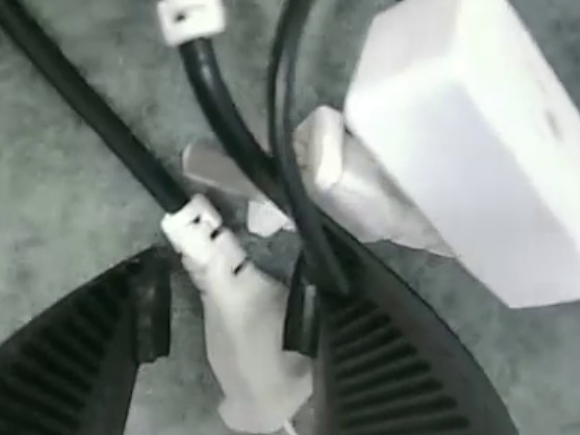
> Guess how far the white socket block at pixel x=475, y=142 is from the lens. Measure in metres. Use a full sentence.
From where the picture was taken, the white socket block at pixel x=475, y=142 is about 0.102 metres away.
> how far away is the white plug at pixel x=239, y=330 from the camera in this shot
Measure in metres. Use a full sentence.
The picture puts the white plug at pixel x=239, y=330 at a depth of 0.124 metres.
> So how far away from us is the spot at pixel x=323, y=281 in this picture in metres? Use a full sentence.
Seen from the camera, the spot at pixel x=323, y=281 lies at a depth of 0.111 metres.
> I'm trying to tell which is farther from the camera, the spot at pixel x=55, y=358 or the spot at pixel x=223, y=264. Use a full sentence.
For the spot at pixel x=55, y=358 versus the spot at pixel x=223, y=264, the deeper object is the spot at pixel x=223, y=264.
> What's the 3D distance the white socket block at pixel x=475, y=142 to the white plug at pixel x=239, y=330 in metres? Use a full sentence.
The distance from the white socket block at pixel x=475, y=142 to the white plug at pixel x=239, y=330 is 0.051 metres.
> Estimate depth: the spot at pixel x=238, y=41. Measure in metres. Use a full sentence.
From the viewpoint of this photo, the spot at pixel x=238, y=41 is 0.120 metres away.
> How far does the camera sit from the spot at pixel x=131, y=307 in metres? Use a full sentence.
The spot at pixel x=131, y=307 lies at roughly 0.111 metres from the camera.
